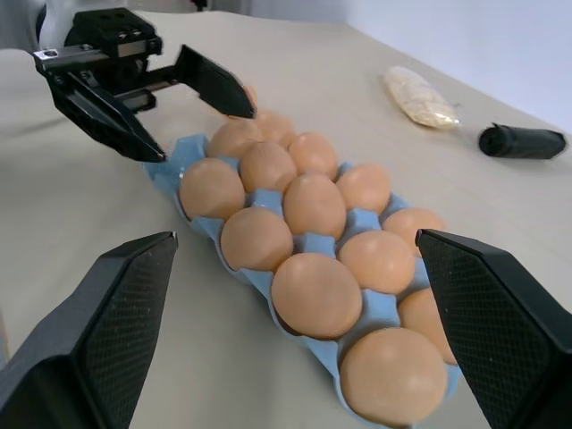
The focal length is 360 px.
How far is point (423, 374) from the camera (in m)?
0.159
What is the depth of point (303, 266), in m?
0.178
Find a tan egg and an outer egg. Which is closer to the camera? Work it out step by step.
Tan egg: pixel (391, 371), depth ≈ 15.9 cm
Outer egg: pixel (211, 191), depth ≈ 21.5 cm
Comparison: 15.9 < 21.5
Answer: tan egg
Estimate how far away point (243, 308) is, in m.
0.210
